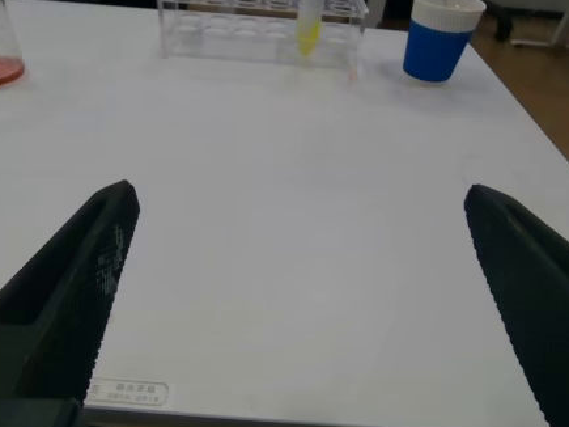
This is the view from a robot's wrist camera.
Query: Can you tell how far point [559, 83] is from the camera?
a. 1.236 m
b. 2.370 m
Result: b
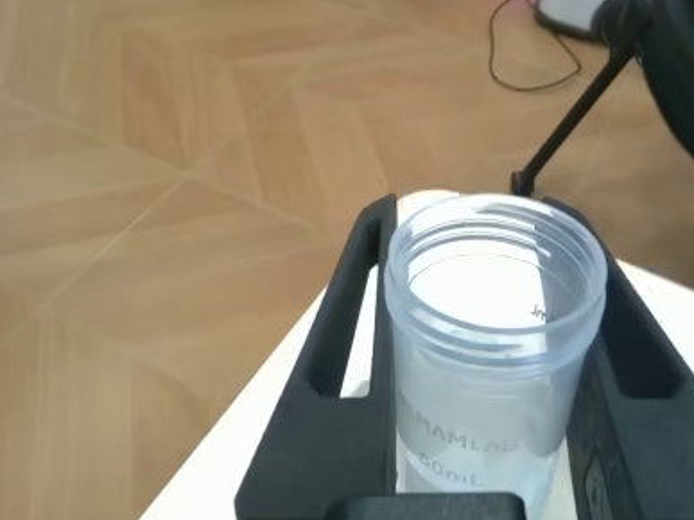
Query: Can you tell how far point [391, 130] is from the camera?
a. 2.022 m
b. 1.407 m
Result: b
